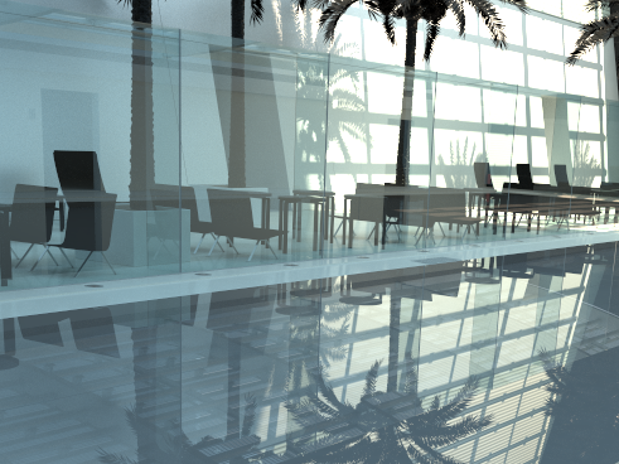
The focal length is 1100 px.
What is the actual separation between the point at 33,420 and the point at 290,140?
862 centimetres

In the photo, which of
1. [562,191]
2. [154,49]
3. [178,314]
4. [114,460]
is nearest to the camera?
[114,460]

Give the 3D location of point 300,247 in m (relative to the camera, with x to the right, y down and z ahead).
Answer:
(-0.11, 0.22, 15.04)

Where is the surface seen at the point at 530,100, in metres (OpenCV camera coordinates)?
(3.93, -2.29, 20.29)

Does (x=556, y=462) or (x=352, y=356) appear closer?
(x=556, y=462)

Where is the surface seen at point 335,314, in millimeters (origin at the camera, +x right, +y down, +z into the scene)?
(257, 801, 10952)

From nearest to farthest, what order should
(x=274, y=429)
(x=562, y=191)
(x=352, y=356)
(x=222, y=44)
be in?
(x=274, y=429)
(x=352, y=356)
(x=222, y=44)
(x=562, y=191)

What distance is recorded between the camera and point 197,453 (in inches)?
233

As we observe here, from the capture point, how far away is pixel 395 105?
1666cm

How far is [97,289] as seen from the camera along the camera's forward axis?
11.6 metres

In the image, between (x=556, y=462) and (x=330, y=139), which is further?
(x=330, y=139)

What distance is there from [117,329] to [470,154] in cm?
1027

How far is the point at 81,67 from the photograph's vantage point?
11834 mm

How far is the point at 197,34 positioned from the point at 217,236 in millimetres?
2245

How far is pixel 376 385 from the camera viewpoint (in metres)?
7.81

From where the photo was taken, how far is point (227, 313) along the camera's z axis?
10.7 m

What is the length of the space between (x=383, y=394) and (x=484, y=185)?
12061mm

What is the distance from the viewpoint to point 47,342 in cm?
889

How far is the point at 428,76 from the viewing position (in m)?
17.3

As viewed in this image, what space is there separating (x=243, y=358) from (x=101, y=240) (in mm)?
4050

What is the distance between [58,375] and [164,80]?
5.69m

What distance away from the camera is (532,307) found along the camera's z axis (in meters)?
12.1
